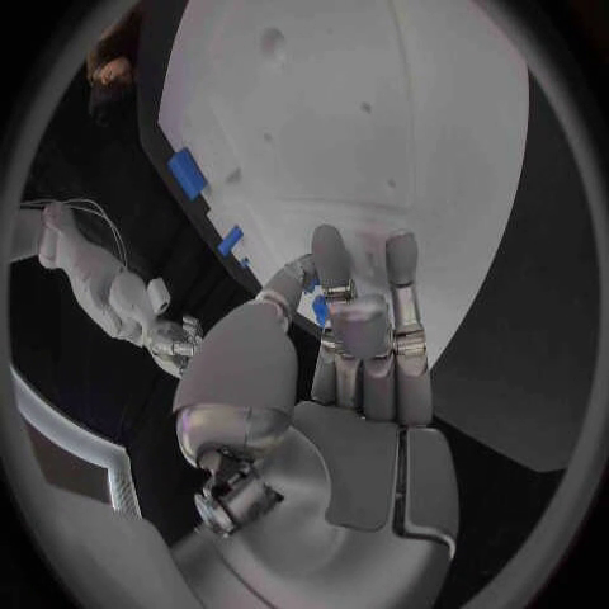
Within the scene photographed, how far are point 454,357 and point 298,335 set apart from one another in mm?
648

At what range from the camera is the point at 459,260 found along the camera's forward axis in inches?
3.04

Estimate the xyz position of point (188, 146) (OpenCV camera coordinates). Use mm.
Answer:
(-153, -162, 155)

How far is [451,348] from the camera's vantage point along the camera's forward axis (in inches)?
5.38

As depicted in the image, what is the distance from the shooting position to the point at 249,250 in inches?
10.34

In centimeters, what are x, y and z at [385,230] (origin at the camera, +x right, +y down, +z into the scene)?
(4.7, -3.7, 9.7)

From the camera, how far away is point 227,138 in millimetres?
118

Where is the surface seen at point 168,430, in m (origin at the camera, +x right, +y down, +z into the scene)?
(-0.907, 0.655, 0.795)

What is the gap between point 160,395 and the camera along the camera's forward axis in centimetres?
95.3

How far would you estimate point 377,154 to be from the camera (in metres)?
0.068

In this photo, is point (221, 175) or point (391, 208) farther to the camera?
point (221, 175)

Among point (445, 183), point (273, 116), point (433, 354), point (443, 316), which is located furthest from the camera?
point (433, 354)

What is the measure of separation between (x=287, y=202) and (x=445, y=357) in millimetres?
203

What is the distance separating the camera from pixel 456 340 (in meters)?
0.125

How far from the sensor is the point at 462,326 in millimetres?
111

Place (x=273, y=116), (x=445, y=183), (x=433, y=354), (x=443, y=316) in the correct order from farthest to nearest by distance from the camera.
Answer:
(x=433, y=354) → (x=443, y=316) → (x=273, y=116) → (x=445, y=183)

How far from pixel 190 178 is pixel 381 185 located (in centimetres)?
23.0

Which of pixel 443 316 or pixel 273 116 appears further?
pixel 443 316

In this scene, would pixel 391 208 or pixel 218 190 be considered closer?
pixel 391 208

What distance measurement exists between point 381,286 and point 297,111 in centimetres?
11.4

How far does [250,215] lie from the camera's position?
0.184 metres

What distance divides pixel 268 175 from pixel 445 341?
19.6cm

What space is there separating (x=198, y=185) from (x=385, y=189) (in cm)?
23.0
